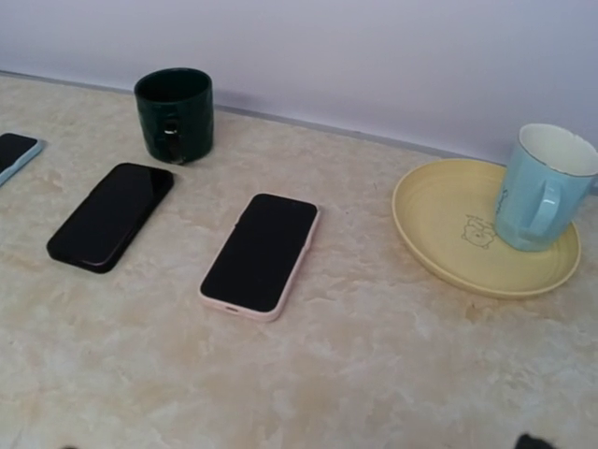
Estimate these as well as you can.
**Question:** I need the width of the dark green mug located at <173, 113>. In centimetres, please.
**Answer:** around 8.3 cm

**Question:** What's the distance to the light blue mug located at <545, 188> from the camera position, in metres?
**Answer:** around 0.376 m

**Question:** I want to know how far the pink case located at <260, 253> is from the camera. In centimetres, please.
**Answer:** around 43.9 cm

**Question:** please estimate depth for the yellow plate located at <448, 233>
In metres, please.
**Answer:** around 0.476 m

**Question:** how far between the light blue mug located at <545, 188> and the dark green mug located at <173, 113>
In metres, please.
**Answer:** around 0.373 m

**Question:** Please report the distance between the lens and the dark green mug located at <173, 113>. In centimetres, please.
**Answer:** around 49.4 cm

